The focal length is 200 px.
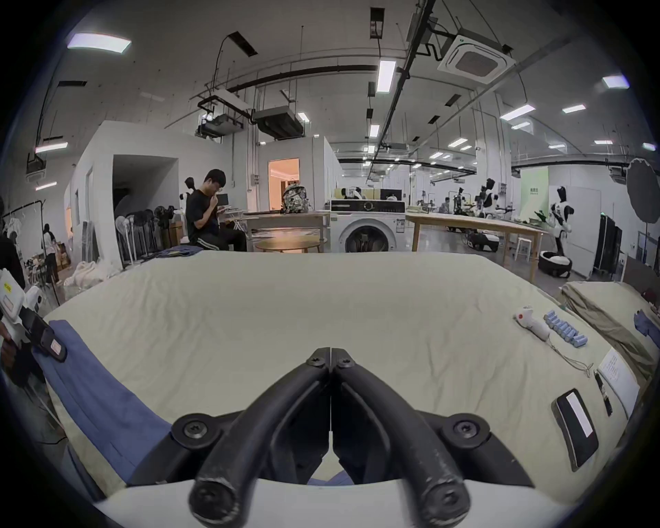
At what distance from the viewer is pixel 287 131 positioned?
507.0 cm

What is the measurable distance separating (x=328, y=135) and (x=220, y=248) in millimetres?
8137

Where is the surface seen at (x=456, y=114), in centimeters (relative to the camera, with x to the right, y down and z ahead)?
(431.4, -511.1, 442.6)

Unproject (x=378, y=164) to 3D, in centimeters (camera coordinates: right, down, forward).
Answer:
(201.4, -415.1, 733.7)

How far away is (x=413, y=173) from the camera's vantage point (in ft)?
23.076

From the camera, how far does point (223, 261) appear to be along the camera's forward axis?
892mm

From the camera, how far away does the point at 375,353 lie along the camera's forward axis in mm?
333

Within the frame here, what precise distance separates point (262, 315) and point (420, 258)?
76.6cm

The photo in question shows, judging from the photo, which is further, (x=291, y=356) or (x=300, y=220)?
(x=300, y=220)

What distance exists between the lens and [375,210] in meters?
1.424

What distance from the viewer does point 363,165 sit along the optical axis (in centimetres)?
752.0

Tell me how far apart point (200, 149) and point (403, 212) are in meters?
5.943

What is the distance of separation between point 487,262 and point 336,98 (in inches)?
320.50

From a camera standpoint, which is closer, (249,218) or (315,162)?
(249,218)

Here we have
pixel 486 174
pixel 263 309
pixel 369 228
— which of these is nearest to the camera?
pixel 263 309

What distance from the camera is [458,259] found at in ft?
2.824

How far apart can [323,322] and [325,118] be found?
9.275 meters

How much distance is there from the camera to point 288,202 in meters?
1.718

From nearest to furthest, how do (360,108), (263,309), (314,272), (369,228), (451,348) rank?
(451,348), (263,309), (314,272), (369,228), (360,108)

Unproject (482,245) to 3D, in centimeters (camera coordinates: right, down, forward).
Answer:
(318.4, -37.4, 326.0)

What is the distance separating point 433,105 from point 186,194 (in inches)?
353.29

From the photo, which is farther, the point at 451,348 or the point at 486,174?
the point at 486,174

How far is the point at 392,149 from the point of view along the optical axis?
724.9cm
